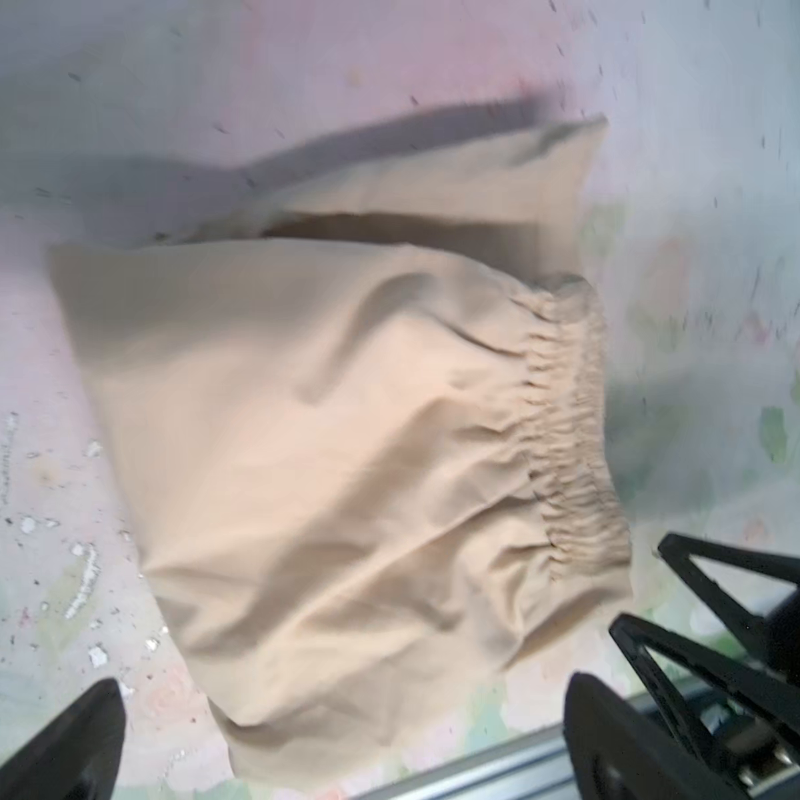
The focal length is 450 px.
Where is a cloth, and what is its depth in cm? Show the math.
Pixel: (343, 429)
Endpoints: (320, 175), (465, 697)
Size in pixels = √((465 - 320)² + (697 - 175)²) = 542 px
Real size ≈ 25.1 cm
Distance from the camera = focal length × real size / size in pixels = 450 × 25.1 / 542 = 20.8 cm
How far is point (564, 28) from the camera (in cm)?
24.8
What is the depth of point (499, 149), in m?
0.224
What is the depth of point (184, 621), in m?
0.222
